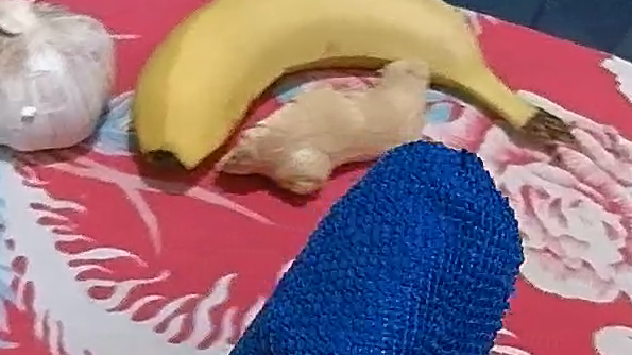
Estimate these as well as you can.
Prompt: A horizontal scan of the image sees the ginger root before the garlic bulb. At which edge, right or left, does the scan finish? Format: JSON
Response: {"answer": "left"}

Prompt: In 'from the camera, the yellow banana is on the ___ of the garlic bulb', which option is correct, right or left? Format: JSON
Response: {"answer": "right"}

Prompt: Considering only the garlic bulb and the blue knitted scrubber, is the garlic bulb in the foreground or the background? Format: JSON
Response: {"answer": "the background"}

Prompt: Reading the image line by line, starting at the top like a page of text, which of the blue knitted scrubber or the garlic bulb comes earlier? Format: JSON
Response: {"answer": "the garlic bulb"}

